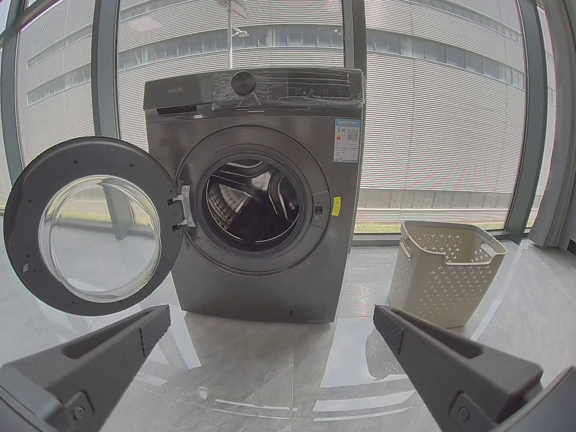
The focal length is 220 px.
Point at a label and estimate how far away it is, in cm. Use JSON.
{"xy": [347, 128], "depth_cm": 50.9}
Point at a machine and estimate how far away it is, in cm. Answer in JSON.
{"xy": [261, 150], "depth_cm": 55.4}
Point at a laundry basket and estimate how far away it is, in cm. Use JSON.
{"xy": [448, 264], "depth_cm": 53.9}
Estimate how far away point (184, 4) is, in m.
0.976
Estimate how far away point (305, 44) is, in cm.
100.9
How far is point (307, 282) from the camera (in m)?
0.664
